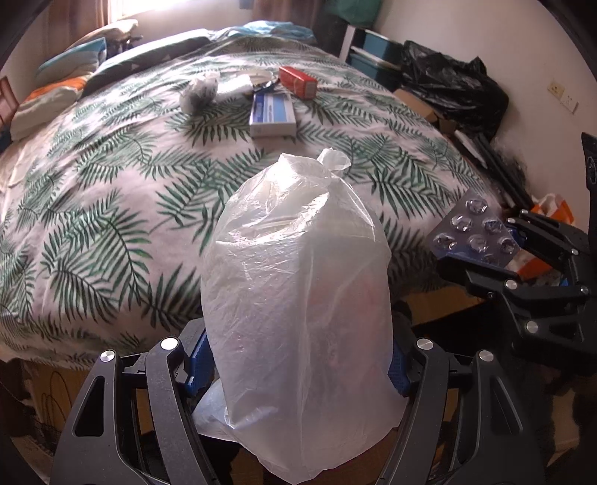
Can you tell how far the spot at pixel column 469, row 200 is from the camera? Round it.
11 centimeters
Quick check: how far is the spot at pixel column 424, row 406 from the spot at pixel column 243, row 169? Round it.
28 centimeters
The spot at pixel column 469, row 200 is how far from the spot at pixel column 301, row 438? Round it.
15 centimeters
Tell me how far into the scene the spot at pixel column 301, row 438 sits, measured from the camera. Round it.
5 centimeters
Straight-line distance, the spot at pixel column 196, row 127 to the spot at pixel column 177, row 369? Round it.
36 centimeters
